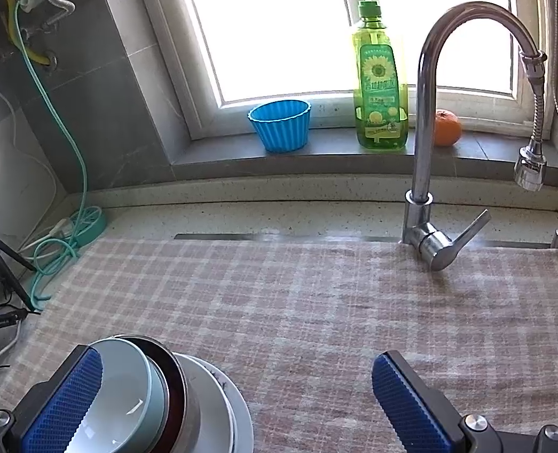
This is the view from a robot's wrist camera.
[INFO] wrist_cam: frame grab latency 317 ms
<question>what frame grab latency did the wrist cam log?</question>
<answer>The wrist cam logged a frame grab latency of 317 ms.</answer>
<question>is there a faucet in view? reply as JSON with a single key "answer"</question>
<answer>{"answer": "yes"}</answer>
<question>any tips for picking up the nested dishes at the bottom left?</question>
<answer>Grip them gently by the rim and keep them level, since they may be breakable and could slide apart.</answer>
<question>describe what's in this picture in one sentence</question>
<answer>A kitchen counter by a window with a checked cloth-like surface, a metal faucet, some nested bowls and plates, and a few items on the sill, with gripper fingers at the bottom edge.</answer>
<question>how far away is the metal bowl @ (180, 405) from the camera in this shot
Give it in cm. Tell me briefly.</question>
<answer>20.7 cm.</answer>
